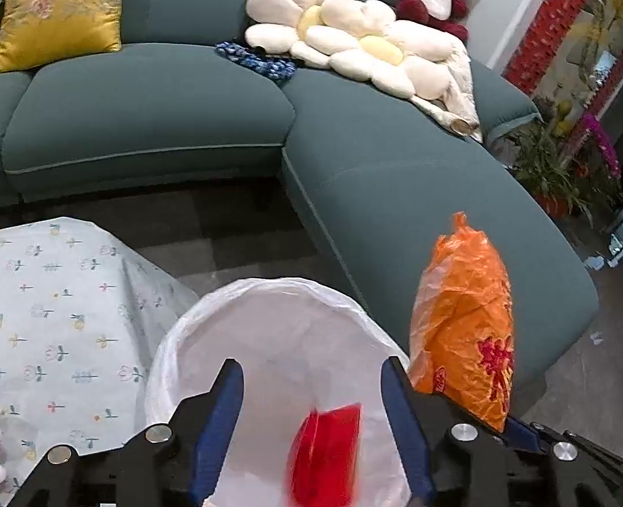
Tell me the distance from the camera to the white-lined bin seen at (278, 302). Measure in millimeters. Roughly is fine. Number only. 362
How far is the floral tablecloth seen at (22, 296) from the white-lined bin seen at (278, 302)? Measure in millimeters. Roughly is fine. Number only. 278
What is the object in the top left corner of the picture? A yellow cushion
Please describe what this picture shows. A gripper with two dark jaws and an orange plastic bag beside its right jaw is positioned over a white-lined bin containing a red object, with a patterned cloth to the left and a blue-green corner sofa with cushions behind.
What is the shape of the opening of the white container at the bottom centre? The opening is round.
